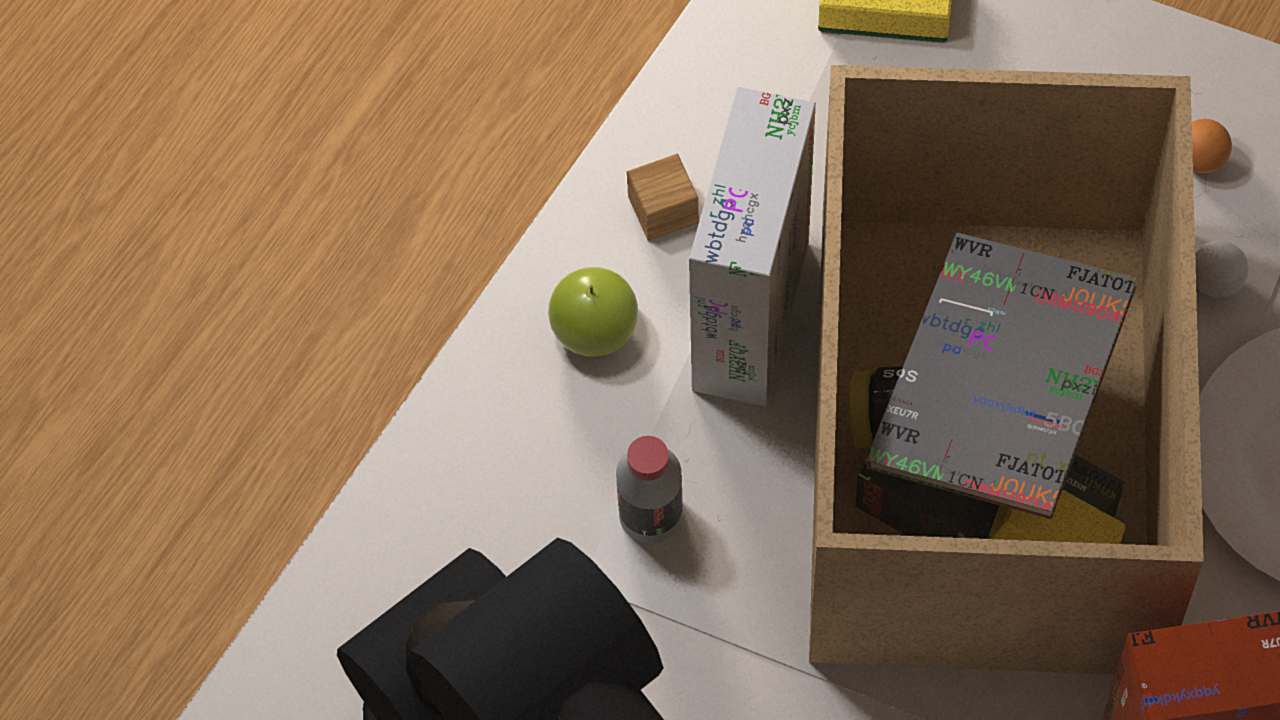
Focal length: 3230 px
Input: distance camera the ball @ (x=1220, y=269)
I need it in m.
Output: 2.47 m.
Input: Does the gap between the lens and the box @ (x=751, y=245) exceed 1.4 m? Yes or no?
Output: Yes.
Input: Give me the range from the camera to the block @ (x=663, y=197). I need it in m.
Output: 2.51 m.
Input: What distance is the bottle @ (x=649, y=491) from the camera at (m)?
Output: 2.35 m.
Input: What distance is point (x=320, y=345) from the camera at (m)?
Output: 3.28 m.
